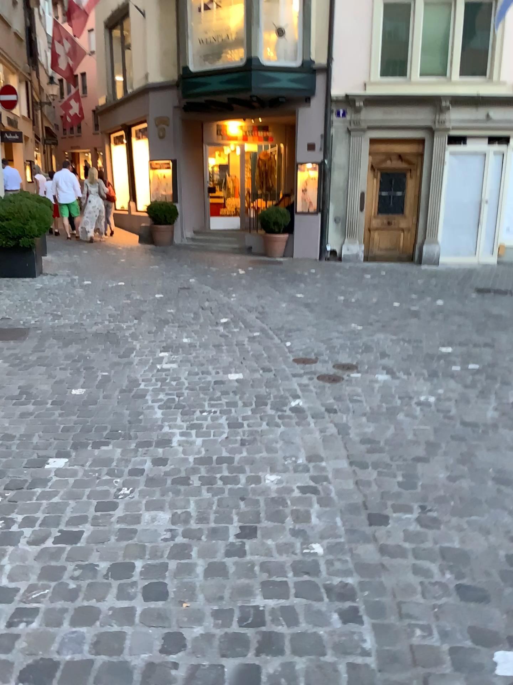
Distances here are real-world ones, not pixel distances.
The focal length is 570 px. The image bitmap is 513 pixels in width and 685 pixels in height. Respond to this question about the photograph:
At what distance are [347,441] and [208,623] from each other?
1.50 metres

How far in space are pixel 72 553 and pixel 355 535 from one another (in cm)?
107

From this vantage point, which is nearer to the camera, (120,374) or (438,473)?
(438,473)

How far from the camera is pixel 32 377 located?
3.97 metres

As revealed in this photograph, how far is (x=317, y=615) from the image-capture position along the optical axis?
178 centimetres

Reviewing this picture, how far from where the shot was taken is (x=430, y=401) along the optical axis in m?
3.59

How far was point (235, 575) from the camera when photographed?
1.96 m

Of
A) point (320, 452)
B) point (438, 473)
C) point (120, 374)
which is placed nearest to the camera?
point (438, 473)

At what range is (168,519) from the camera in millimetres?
2287

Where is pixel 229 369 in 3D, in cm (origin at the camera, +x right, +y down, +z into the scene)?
(-19, 26, 427)

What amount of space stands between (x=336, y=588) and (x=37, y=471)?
152cm

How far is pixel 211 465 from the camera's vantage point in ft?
9.07

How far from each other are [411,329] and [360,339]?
1.70 feet

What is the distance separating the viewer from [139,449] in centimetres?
292

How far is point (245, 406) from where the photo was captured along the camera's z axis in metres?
3.54

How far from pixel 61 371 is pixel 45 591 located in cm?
243

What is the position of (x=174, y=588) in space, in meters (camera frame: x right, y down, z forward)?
(-0.27, 0.85, 1.89)

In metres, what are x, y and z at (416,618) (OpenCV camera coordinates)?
(0.51, 0.89, 1.78)

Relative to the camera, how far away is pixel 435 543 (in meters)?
2.18

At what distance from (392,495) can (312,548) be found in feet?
1.88

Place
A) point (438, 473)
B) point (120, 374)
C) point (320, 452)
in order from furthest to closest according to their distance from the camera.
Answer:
1. point (120, 374)
2. point (320, 452)
3. point (438, 473)

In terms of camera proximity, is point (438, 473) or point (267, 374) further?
point (267, 374)
